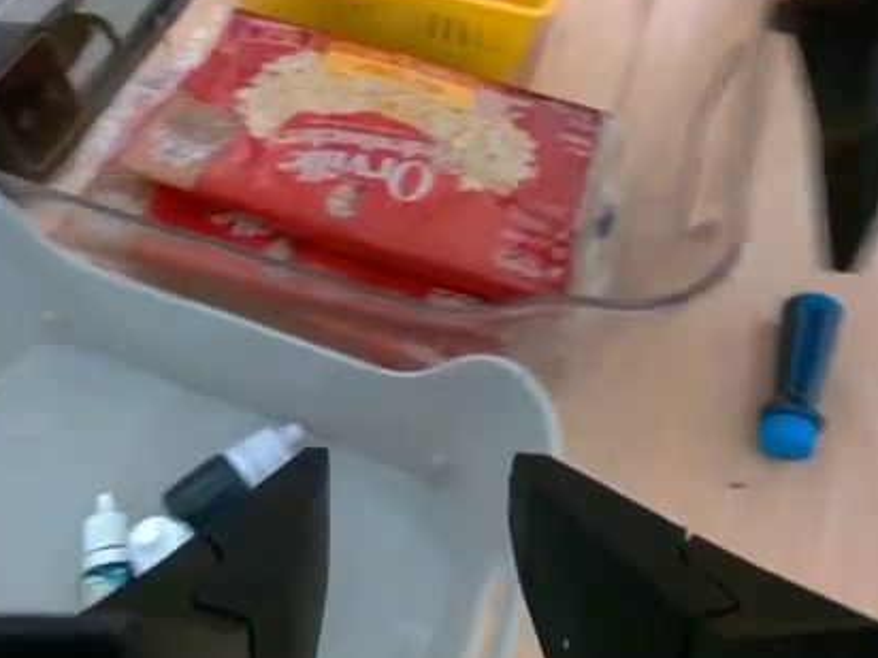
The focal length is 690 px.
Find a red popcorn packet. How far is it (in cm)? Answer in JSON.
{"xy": [416, 165], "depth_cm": 24.2}
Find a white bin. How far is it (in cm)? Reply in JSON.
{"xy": [45, 386], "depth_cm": 24.6}
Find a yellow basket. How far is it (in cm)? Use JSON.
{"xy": [467, 33], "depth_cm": 28.8}
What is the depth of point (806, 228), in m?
0.289
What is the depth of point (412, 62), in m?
0.272
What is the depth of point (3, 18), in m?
0.252
